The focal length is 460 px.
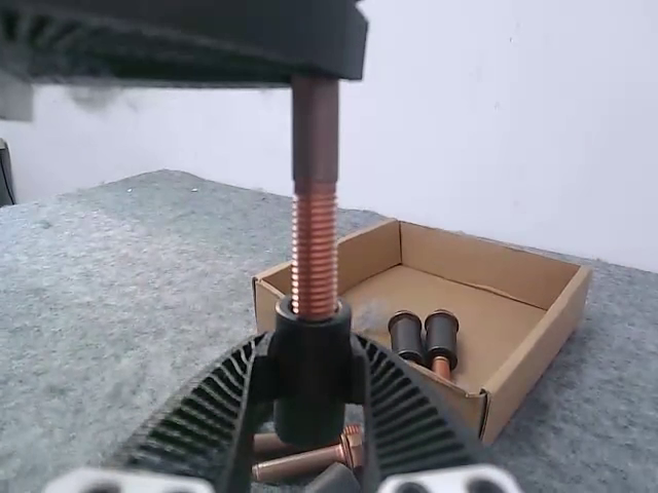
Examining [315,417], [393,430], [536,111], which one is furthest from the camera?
[536,111]

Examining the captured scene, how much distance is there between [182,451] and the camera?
80mm

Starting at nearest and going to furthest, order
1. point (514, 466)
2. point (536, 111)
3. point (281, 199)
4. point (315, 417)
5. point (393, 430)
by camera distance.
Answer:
point (393, 430), point (315, 417), point (514, 466), point (536, 111), point (281, 199)

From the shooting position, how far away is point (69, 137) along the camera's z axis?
0.796 m

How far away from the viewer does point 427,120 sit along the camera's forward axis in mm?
435

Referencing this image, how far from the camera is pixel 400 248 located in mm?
372

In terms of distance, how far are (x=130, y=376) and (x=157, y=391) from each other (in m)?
0.023

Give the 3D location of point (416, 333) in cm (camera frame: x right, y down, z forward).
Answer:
(4.4, 4.9, 26.2)

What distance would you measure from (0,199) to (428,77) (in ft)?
3.362

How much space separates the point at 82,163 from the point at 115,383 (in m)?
0.676

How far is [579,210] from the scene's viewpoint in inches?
15.31

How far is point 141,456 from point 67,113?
855mm

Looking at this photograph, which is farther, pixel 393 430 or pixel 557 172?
pixel 557 172

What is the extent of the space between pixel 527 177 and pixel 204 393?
1.225ft

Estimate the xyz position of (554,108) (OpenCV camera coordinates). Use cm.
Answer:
(17.3, -11.2, 37.4)

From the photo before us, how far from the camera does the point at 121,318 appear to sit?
30.6cm

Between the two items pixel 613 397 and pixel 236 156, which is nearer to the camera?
pixel 613 397

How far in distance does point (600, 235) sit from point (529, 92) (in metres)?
0.132

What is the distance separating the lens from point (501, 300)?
0.323m

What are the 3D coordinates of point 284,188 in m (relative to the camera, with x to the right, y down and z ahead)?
(-0.067, -0.071, 0.561)

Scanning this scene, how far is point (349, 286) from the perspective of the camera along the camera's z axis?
33.7 cm

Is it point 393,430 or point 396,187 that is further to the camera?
point 396,187

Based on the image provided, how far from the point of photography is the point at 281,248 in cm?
41.7
